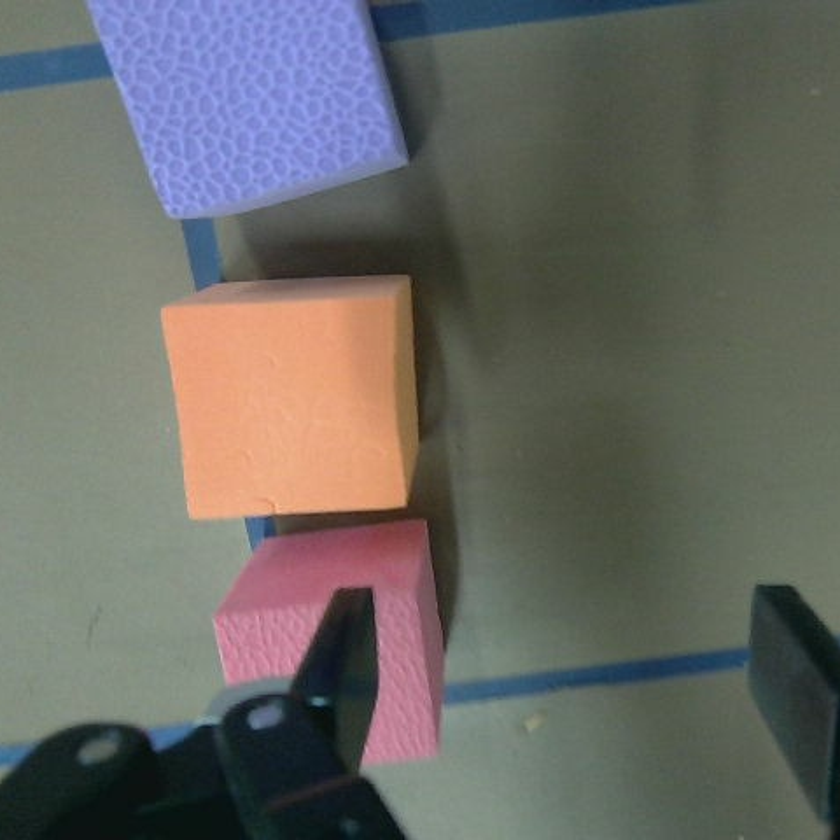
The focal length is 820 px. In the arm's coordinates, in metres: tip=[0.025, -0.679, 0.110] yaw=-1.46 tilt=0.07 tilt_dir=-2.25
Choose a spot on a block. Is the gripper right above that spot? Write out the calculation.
Block: at (259, 104)
Going straight down, the gripper lands at: (529, 434)
Gap right in the image ≈ -0.065 m
Gap up in the image ≈ 0.102 m
Image right, in the arm's axes = (cos(yaw), sin(yaw)) = (cos(-1.46), sin(-1.46)) = (0.111, -0.994)
Image up, in the arm's axes = (-sin(yaw), cos(yaw)) = (0.994, 0.111)
Move = gap right · image right + gap up · image up = -0.065 · (0.111, -0.994) + 0.102 · (0.994, 0.111) = (0.094, 0.076) m
Target = tip + move = (0.025, -0.679) + (0.094, 0.076) = (0.119, -0.603) m
Length of the move = √(0.094² + 0.076²) = 0.121 m
Lined up (within 0.02 m)? 0.121 ≥ 0.02, so no
